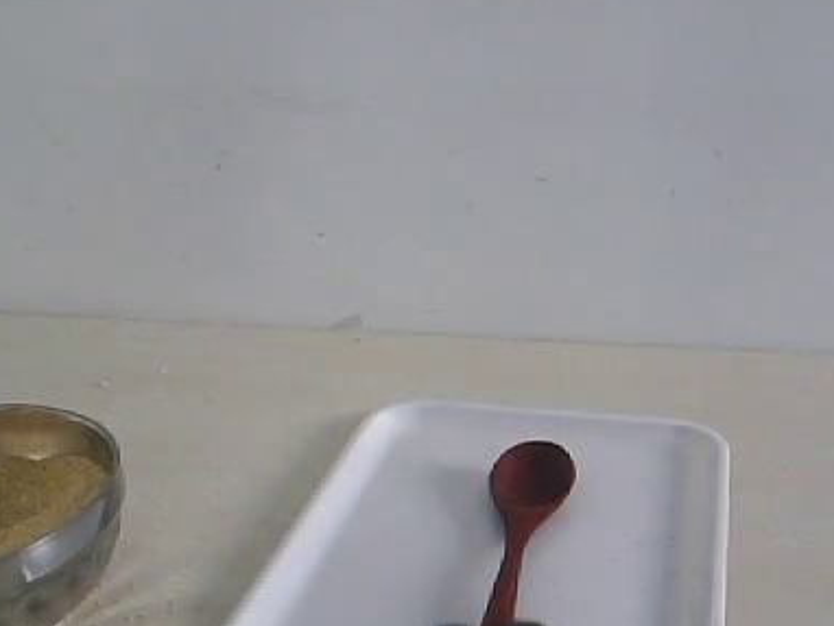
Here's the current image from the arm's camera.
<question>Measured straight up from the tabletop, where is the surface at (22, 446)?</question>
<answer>5 cm</answer>
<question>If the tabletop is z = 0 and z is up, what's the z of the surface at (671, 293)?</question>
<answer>4 cm</answer>
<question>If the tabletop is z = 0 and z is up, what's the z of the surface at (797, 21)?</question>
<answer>20 cm</answer>
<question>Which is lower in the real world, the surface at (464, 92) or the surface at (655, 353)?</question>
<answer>the surface at (655, 353)</answer>
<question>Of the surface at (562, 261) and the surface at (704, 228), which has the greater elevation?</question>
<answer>the surface at (704, 228)</answer>
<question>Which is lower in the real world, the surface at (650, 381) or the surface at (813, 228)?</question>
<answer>the surface at (650, 381)</answer>
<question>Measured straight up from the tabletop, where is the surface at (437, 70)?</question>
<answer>17 cm</answer>
